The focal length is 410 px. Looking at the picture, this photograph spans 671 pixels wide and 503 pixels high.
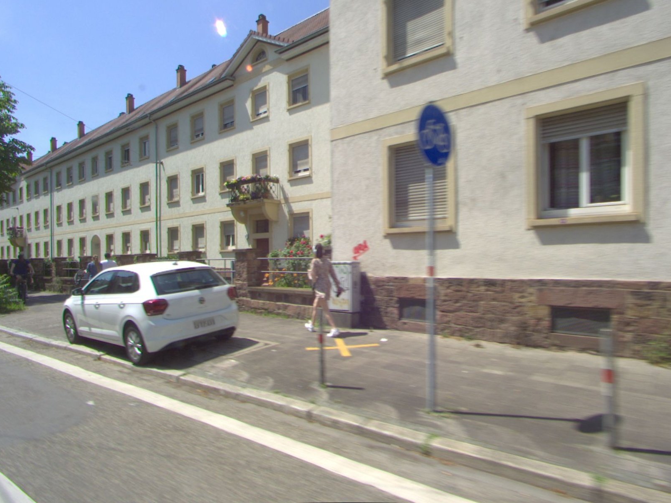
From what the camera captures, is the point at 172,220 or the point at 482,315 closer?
the point at 482,315

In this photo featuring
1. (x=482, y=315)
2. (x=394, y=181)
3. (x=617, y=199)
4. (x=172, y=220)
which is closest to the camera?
(x=617, y=199)

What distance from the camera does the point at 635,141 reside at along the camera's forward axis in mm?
5437

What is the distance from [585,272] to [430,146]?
3.53 m

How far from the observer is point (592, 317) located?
5748mm

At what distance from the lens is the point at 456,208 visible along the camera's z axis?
23.2 ft

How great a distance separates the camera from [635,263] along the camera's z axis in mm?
5446

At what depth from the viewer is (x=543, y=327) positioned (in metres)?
6.10

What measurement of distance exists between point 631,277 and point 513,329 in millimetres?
1734

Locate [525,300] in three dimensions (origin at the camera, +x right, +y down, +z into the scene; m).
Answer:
(2.95, 0.74, 6.30)

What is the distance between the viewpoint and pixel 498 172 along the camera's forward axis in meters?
6.63

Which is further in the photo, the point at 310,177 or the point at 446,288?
the point at 310,177

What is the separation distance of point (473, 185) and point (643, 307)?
9.73 ft

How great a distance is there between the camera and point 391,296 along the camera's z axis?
7883mm

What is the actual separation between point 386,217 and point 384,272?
3.39 feet

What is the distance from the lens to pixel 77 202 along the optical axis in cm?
3535

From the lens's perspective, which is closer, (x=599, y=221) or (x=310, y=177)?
(x=599, y=221)

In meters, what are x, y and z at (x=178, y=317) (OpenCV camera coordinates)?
(-2.38, 0.96, 6.31)

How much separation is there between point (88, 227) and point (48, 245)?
420 inches

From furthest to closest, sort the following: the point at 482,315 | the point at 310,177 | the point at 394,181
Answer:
the point at 310,177
the point at 394,181
the point at 482,315

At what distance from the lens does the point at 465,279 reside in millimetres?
6910

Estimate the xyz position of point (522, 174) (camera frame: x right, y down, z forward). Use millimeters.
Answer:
(2935, -1159, 6388)

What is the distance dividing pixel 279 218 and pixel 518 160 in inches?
537
